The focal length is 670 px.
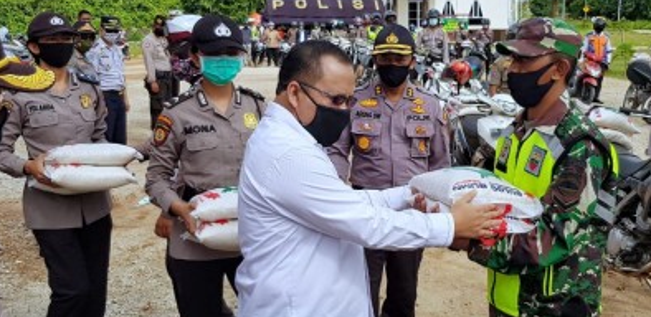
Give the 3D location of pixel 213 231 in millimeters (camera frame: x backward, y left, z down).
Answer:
(-3135, 503, 334)

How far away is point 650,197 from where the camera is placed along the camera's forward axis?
353 cm

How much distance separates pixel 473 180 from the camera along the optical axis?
234cm

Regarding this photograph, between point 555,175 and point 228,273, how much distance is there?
1.92 meters

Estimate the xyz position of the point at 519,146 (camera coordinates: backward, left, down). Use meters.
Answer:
(-2.51, -0.74, -0.05)

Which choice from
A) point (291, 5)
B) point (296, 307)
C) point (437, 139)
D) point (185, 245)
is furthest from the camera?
point (291, 5)

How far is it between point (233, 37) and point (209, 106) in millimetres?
381

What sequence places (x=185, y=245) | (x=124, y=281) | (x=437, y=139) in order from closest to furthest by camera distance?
1. (x=185, y=245)
2. (x=437, y=139)
3. (x=124, y=281)

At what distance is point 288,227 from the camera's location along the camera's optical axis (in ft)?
7.24

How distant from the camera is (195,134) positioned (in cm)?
347

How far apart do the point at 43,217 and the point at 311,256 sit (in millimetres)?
1994

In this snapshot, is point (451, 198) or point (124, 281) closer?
point (451, 198)

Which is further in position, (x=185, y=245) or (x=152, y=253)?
(x=152, y=253)

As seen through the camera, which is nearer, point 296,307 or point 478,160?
point 296,307

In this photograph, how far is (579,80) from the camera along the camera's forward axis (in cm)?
1194

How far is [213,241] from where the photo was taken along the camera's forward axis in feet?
10.3

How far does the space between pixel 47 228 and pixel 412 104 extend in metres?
2.13

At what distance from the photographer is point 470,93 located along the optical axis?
26.3 ft

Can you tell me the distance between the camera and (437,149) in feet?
13.6

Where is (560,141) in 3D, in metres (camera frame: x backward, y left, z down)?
(-2.30, -0.83, -0.06)

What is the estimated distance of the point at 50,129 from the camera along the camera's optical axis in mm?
3781

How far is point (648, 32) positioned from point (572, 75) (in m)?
44.9

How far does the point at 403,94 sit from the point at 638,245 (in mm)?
1651
